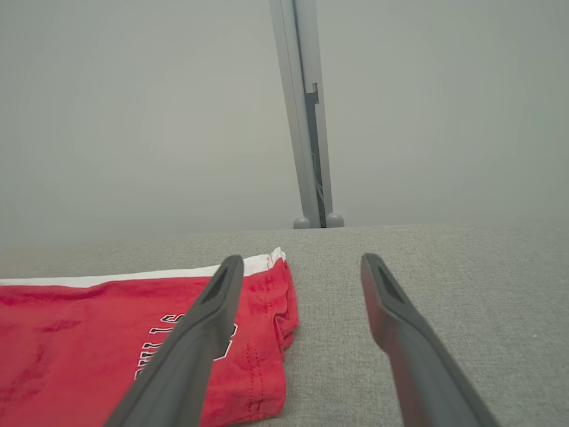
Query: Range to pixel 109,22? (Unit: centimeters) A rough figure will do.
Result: 56 cm.
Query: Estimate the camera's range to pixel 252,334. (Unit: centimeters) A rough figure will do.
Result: 19 cm.
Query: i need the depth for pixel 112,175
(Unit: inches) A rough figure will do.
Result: 28 in.
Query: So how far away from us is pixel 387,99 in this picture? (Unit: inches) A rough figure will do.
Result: 21 in.
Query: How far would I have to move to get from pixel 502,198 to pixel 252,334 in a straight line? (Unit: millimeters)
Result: 600 mm.
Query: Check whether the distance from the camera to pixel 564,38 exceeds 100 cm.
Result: No.
